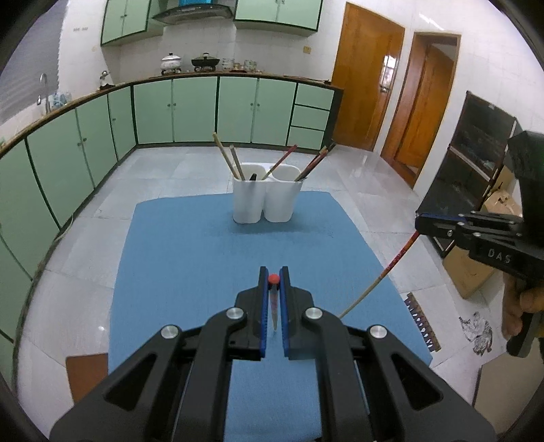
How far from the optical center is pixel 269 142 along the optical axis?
2044mm

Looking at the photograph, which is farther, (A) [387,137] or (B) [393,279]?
(A) [387,137]

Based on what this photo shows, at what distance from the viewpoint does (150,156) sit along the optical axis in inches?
68.90

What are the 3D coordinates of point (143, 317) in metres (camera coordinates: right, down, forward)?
(-0.220, 0.161, 0.279)

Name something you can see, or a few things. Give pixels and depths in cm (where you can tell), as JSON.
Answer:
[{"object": "white two-compartment holder", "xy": [267, 197], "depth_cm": 45.5}, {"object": "brown stool seat", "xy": [86, 376]}, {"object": "blue table", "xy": [190, 258], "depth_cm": 39.0}, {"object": "red-tipped chopstick", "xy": [272, 299]}, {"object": "dark cabinet", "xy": [472, 163]}]

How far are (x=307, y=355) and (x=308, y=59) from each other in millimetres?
2665

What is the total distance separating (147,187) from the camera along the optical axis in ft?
4.51

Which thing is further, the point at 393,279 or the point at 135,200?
the point at 135,200

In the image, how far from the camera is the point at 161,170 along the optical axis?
61.95 inches

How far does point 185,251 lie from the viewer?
40.1 centimetres

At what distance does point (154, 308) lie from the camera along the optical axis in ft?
0.97

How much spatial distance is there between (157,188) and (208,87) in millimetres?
1059

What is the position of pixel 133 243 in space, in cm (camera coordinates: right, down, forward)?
(-30.9, 4.7, 38.6)

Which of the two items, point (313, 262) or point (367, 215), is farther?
point (367, 215)

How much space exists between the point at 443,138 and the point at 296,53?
1.84m

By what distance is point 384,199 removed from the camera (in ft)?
5.59

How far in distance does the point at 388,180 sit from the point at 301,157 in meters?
1.02

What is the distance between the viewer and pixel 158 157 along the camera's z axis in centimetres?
175.4
